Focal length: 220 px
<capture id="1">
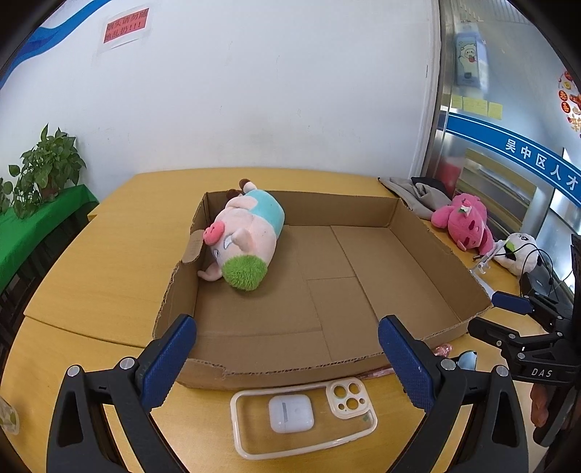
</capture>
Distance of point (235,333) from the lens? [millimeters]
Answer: roughly 270 mm
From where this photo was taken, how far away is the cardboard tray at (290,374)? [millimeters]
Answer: roughly 166 mm
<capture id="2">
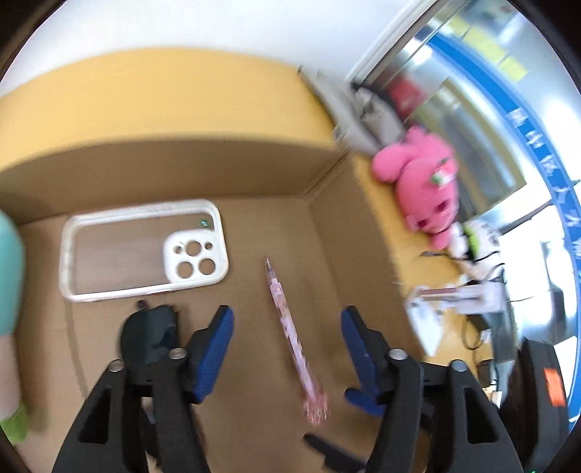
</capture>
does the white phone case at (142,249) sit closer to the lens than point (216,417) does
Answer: nope
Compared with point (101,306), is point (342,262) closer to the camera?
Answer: nope
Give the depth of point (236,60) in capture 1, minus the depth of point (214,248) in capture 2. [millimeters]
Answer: 441 mm
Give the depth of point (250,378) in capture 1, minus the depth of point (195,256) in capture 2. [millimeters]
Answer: -29 mm
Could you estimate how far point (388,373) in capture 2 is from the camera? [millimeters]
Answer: roughly 70 mm
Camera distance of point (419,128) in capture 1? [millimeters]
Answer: roughly 870 mm
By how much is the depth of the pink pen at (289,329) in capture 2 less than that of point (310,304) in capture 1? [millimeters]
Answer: 148 mm
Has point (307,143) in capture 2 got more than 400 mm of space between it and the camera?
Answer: nope
